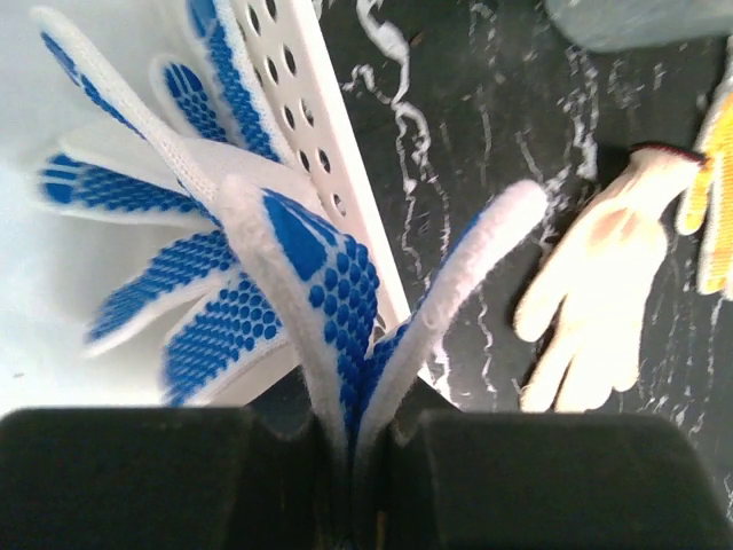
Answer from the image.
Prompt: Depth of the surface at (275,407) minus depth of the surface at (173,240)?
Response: -101mm

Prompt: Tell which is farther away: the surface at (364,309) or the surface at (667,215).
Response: the surface at (667,215)

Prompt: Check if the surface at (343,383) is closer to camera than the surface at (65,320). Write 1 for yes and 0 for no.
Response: 1

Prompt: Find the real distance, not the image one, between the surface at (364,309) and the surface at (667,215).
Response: 359mm

